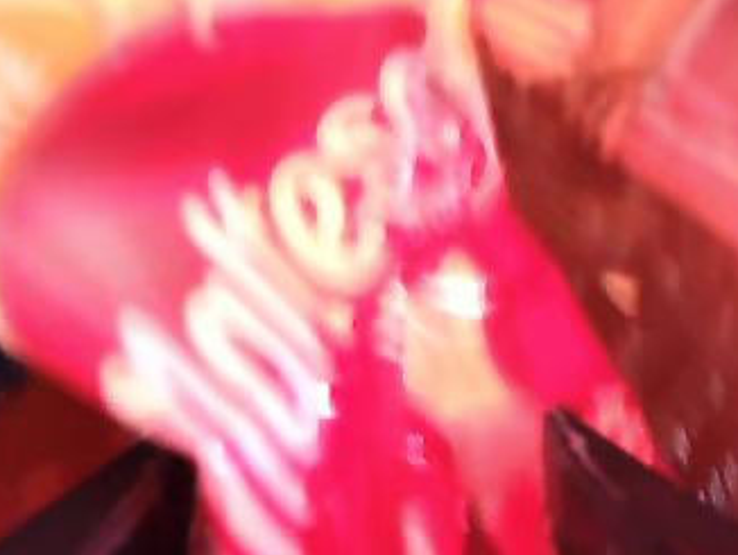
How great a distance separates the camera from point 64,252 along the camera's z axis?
0.115 m

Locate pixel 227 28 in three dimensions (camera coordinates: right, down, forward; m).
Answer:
(-0.020, -0.035, 0.140)

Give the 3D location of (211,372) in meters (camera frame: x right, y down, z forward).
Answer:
(-0.018, 0.011, 0.117)

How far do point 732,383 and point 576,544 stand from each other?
0.203 feet

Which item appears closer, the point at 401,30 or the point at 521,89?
the point at 401,30

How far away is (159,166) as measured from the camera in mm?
127

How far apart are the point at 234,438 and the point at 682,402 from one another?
0.314 ft

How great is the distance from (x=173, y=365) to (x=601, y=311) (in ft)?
0.336

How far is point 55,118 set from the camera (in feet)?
0.406

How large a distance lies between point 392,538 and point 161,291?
4.0cm

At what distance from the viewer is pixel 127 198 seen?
123mm

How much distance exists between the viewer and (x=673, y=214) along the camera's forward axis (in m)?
0.173

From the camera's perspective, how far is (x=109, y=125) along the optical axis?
0.127 m

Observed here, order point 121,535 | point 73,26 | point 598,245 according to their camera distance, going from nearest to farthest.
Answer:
point 121,535 < point 73,26 < point 598,245

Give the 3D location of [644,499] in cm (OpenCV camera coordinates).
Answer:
(2.8, 2.2, 10.6)

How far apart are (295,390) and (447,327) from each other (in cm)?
3.1

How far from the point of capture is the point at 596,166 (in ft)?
0.586

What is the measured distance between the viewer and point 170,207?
0.125 m

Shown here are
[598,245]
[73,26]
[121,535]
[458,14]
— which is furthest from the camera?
[598,245]

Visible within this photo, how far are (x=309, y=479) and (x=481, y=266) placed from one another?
0.047 m

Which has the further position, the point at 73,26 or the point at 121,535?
the point at 73,26

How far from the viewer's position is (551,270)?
0.164 meters

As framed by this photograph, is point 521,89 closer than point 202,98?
No
